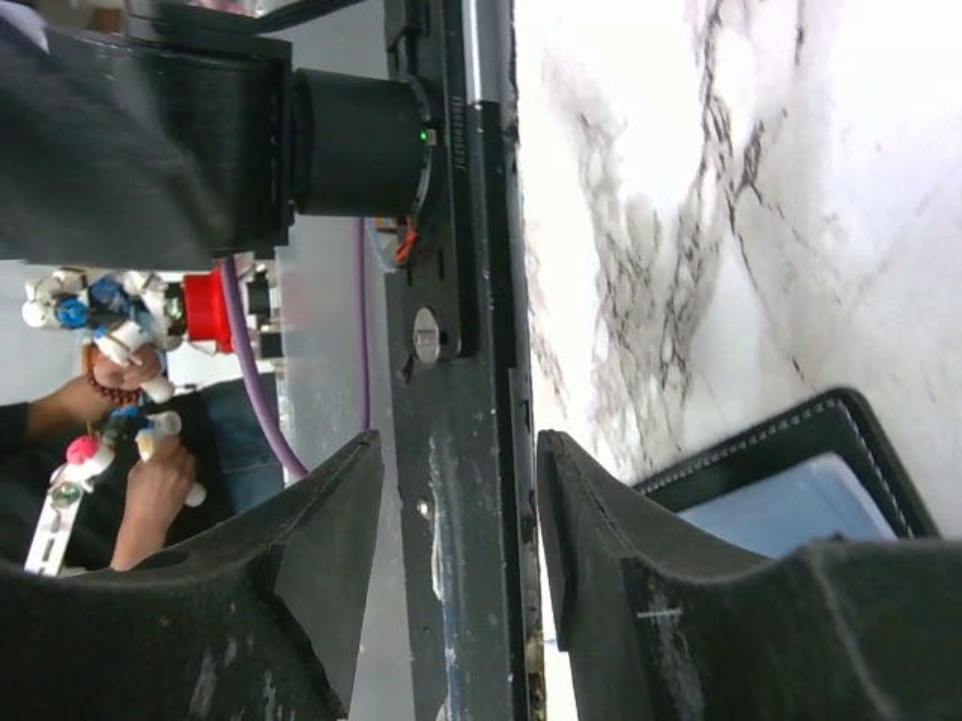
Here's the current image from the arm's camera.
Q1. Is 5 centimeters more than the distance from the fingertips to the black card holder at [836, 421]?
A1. No.

